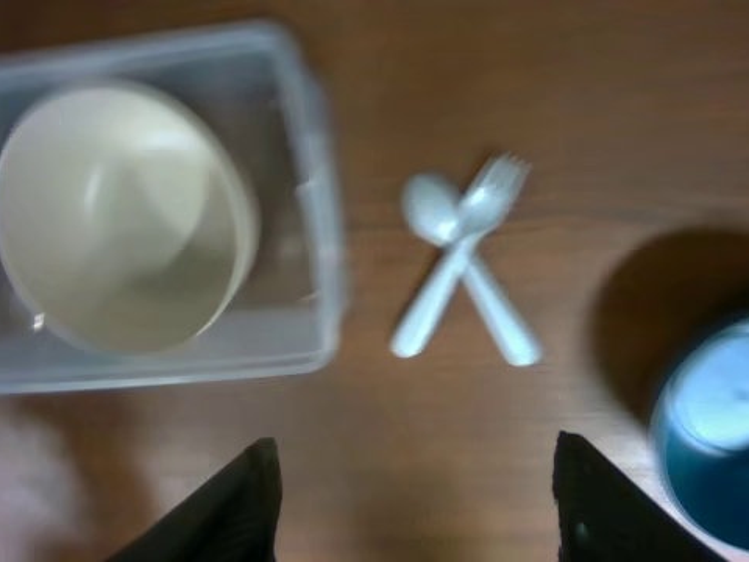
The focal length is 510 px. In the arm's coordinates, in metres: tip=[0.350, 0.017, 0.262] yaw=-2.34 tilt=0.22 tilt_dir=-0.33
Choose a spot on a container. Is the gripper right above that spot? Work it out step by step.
Container: pixel (275, 100)
Spot straight below the gripper: (444, 242)
Error right in the picture: about -0.119 m
Error up in the picture: about 0.097 m
Picture right, in the arm's axes = (cos(yaw), sin(yaw)) = (cos(-2.34), sin(-2.34)) = (-0.696, -0.718)
Picture up, in the arm's axes = (-sin(yaw), cos(yaw)) = (0.718, -0.696)
Move = error right * picture right + error up * picture up = -0.119 * (-0.696, -0.718) + 0.097 * (0.718, -0.696) = (0.152, 0.018) m
Target = tip + move = (0.350, 0.017) + (0.152, 0.018) = (0.502, 0.035) m
Distance to move = sqrt(0.152^2 + 0.018^2) = 0.153 m
Lined up (within 0.02 m)? 0.153 >= 0.02, so no
